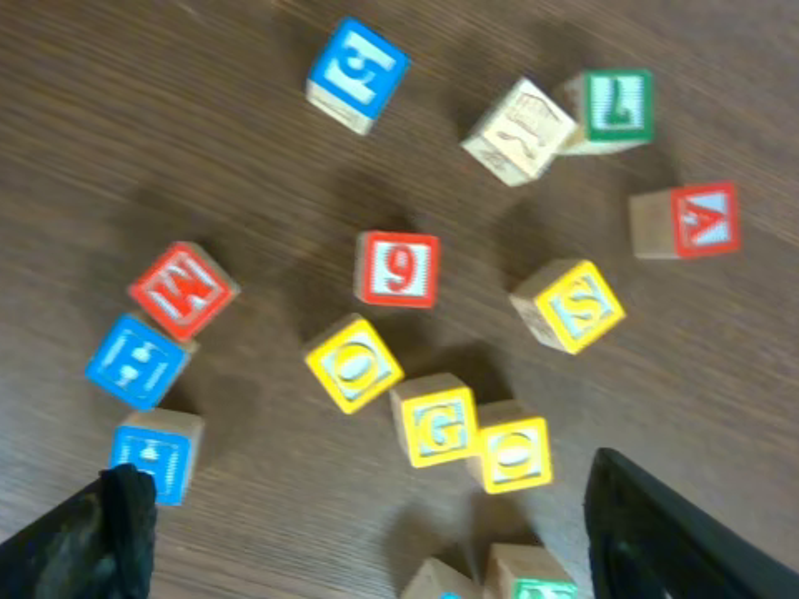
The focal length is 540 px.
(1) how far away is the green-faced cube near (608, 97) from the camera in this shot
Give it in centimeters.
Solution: 23 cm
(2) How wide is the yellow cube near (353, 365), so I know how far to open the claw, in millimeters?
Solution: 30 mm
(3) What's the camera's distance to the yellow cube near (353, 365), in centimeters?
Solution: 23 cm
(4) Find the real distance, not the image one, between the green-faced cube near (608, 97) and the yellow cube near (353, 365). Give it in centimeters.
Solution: 16 cm
